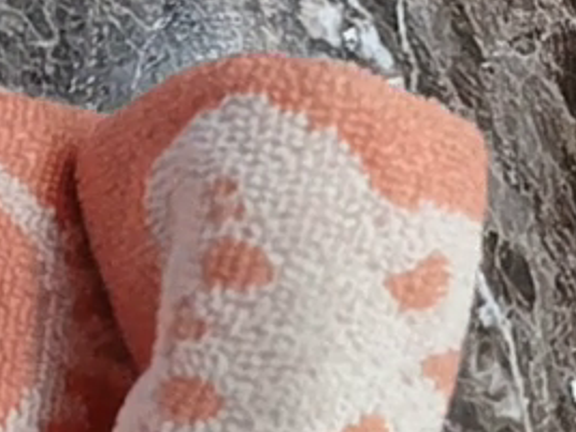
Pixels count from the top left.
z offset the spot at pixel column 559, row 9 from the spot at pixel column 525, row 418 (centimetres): 4.1
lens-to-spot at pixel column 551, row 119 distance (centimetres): 18.1
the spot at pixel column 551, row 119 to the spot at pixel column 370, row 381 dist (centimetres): 12.5
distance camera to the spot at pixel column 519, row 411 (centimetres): 15.4
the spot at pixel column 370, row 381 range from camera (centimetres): 7.9
